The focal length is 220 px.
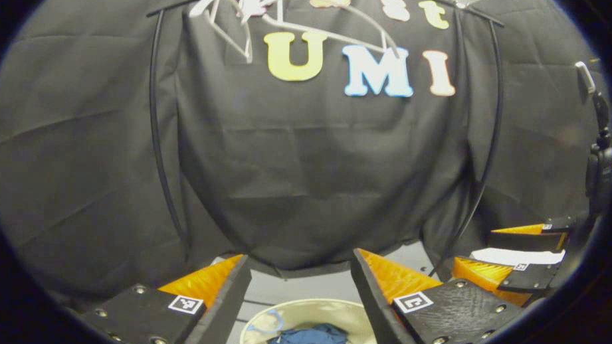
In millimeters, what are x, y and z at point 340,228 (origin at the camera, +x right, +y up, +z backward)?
(182, -339, -1078)

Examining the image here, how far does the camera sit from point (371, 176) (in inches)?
39.18

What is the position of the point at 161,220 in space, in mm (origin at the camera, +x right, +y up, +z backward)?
(-704, -297, -856)

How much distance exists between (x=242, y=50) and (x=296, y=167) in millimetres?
731

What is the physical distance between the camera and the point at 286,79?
91.4cm

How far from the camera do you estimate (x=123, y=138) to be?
653 mm

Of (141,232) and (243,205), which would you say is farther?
(243,205)

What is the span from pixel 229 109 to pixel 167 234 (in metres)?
0.792

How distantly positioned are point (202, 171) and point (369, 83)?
97.7 centimetres

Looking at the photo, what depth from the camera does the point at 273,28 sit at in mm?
838

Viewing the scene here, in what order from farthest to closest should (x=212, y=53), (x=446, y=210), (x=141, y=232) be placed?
(x=446, y=210), (x=212, y=53), (x=141, y=232)

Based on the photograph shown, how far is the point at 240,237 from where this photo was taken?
1.151m

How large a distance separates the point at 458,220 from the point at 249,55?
1.611m

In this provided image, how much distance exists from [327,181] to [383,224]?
1.478ft

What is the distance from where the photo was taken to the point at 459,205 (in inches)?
41.53

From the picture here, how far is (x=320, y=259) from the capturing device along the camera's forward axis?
1169 millimetres

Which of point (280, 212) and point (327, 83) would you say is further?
point (280, 212)

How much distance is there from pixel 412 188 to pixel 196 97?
1.256 meters

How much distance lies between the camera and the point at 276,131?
94.9cm

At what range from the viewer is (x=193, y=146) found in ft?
3.125

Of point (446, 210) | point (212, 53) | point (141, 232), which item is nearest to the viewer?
point (141, 232)

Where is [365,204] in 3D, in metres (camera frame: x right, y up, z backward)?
(0.296, -0.193, -1.032)
